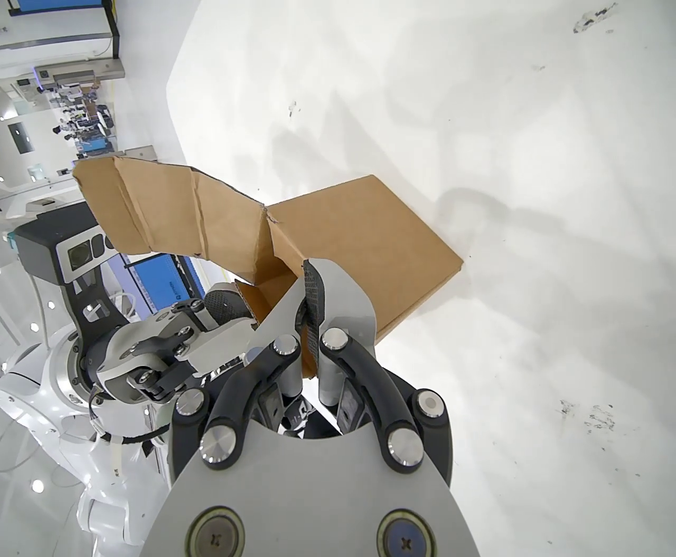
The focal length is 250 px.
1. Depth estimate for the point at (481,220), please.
11.9 cm
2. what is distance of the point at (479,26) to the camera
8.6 cm
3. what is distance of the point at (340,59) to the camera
13.9 cm
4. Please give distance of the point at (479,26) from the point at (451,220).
7.9 cm
